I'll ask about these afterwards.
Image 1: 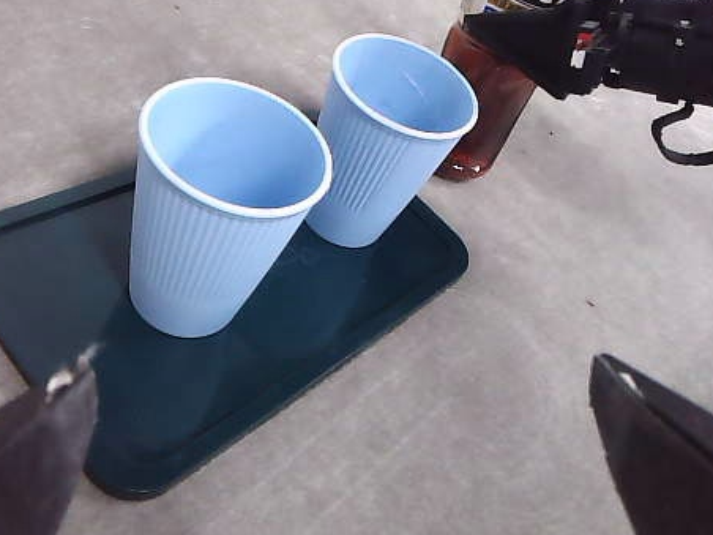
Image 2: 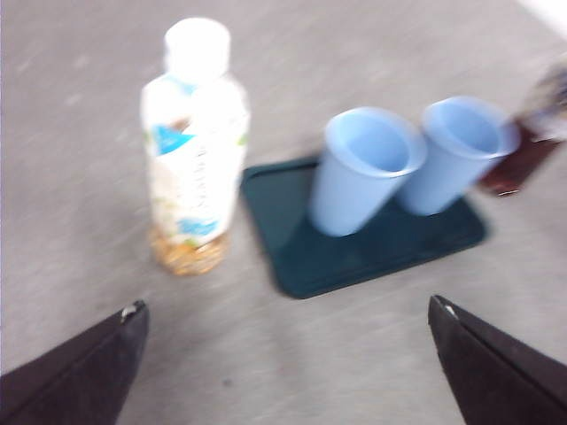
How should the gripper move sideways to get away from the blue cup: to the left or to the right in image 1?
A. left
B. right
B
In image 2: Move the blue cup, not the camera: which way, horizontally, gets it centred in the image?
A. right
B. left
B
